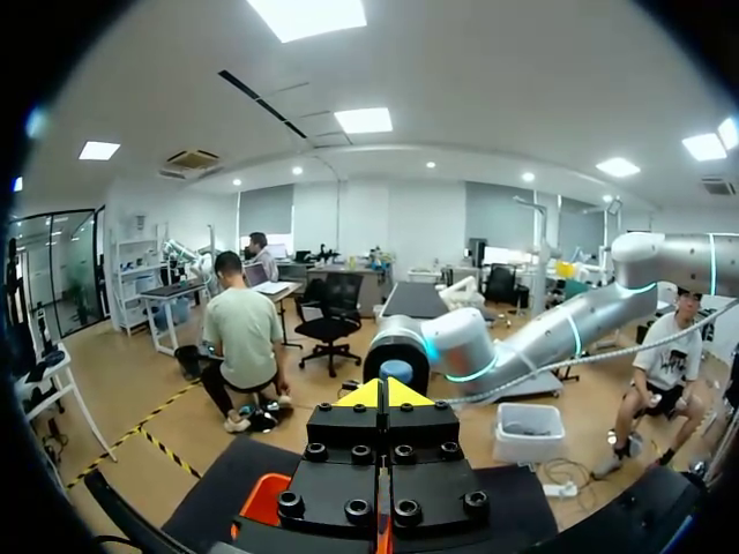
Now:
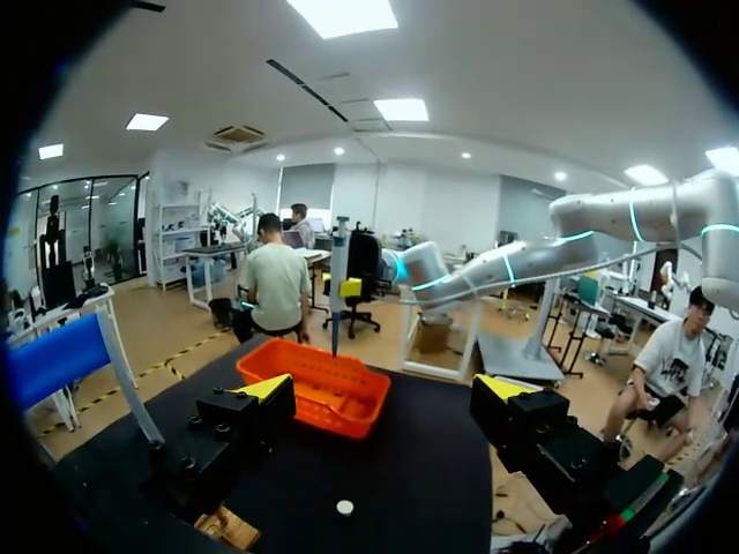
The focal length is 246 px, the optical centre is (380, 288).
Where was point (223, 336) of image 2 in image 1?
[194, 389]
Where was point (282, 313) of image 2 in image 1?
[255, 368]
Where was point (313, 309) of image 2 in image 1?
[286, 347]
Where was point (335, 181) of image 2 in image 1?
[294, 203]
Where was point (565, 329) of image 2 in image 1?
hidden
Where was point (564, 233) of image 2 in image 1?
[629, 284]
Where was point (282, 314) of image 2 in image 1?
[255, 370]
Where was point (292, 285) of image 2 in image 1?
[262, 336]
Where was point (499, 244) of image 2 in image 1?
[469, 254]
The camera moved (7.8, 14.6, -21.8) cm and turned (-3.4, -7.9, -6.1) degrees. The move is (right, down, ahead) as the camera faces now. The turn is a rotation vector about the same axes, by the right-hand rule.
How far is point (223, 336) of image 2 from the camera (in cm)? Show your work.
Same point in image 1: (194, 389)
Lens distortion: too large to triangulate
Depth ≈ 206.1 cm
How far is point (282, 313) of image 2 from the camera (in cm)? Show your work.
Same point in image 1: (255, 368)
Lens distortion: too large to triangulate
Depth ≈ 153.8 cm
